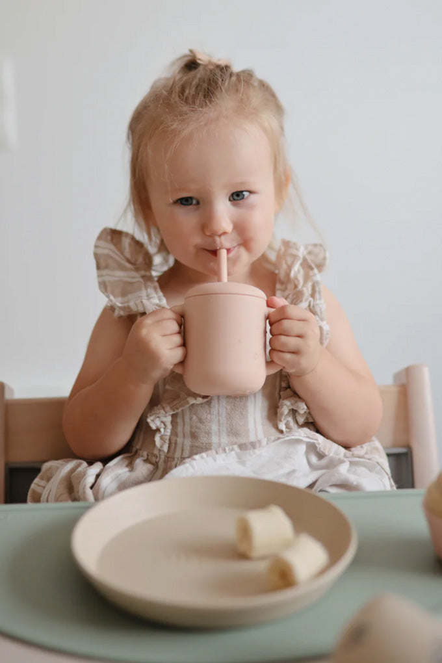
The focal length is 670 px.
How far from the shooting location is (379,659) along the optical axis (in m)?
0.29

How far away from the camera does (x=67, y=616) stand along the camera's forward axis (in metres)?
0.42

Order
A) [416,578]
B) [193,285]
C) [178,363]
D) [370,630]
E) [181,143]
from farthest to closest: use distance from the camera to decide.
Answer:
[193,285] → [181,143] → [178,363] → [416,578] → [370,630]

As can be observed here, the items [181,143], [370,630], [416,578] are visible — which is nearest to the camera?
[370,630]

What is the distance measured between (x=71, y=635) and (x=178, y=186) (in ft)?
2.07

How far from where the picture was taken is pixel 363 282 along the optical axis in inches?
77.1

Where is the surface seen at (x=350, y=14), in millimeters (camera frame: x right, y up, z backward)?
(359, 881, -1850)

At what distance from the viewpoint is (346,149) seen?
1.91 metres

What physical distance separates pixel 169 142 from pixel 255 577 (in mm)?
647

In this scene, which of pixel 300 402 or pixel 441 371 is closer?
pixel 300 402

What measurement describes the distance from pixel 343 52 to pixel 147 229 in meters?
1.06

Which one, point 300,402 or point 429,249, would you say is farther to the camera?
point 429,249

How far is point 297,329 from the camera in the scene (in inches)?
31.5

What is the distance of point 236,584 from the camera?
1.46ft

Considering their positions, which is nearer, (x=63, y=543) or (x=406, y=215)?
(x=63, y=543)

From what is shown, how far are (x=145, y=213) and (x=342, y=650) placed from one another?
893 mm

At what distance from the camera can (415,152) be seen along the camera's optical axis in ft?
6.32

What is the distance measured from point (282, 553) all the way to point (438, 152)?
175 cm

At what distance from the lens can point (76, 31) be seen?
182cm

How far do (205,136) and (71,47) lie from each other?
1128mm

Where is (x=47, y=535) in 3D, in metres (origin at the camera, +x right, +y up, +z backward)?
(-0.14, -0.17, -0.55)

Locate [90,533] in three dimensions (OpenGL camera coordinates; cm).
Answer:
(-10, -15, -51)

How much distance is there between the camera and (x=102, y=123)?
186 centimetres
